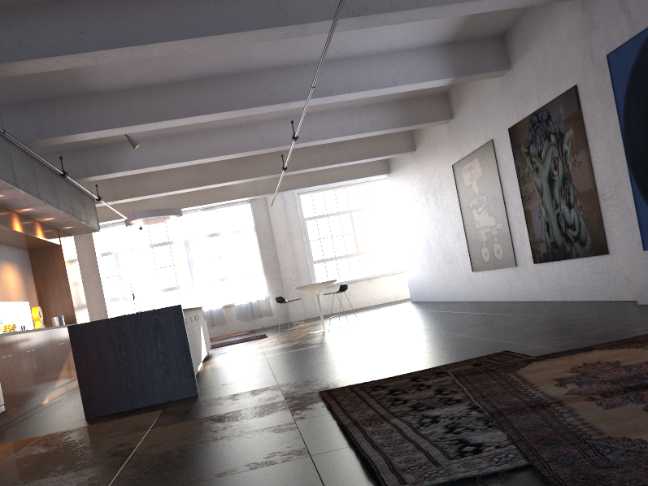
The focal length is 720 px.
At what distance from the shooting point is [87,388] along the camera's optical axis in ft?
24.1

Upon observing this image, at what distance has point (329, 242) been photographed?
2191 centimetres

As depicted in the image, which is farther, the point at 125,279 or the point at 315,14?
the point at 125,279

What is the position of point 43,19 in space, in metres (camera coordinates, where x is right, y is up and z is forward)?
(-2.63, 2.10, 7.04)

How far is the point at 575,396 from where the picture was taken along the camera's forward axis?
3.71 meters

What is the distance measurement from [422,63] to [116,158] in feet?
18.4

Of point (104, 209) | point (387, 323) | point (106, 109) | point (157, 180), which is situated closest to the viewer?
point (106, 109)

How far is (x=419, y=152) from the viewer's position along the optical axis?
52.9 ft

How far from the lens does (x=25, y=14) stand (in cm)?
702

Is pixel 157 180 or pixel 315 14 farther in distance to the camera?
pixel 157 180

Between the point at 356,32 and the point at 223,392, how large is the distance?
4911mm

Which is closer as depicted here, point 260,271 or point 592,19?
point 592,19

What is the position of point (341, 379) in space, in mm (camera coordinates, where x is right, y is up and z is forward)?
(163, -1240, 6494)

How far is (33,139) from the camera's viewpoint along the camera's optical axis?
976 cm

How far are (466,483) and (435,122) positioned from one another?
11.3 m

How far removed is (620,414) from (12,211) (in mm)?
9173

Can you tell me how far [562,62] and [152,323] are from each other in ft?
19.4

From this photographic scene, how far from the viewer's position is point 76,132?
9825 millimetres

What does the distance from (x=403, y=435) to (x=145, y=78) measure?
7.27 meters

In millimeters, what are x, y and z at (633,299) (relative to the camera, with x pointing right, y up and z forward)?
(3640, -661, 8272)

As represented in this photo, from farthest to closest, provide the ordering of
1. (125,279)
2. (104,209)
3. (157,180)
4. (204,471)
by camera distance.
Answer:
1. (125,279)
2. (104,209)
3. (157,180)
4. (204,471)

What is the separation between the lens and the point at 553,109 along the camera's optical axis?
31.1 feet

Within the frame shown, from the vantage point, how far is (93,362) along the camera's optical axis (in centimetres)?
737
